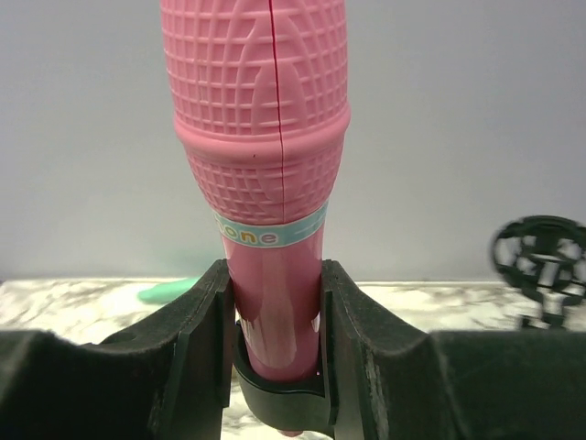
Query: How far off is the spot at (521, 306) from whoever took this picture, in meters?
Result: I'd estimate 0.484 meters.
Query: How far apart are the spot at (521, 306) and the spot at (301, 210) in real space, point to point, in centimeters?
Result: They're about 51.1 centimeters apart.
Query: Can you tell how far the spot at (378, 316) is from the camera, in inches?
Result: The camera is 3.4 inches from the spot at (378, 316).
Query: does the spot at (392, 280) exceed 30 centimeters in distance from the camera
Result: Yes.
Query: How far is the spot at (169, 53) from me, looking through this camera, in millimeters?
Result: I'd estimate 76 millimeters.
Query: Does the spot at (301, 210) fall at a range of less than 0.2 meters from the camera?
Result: Yes.
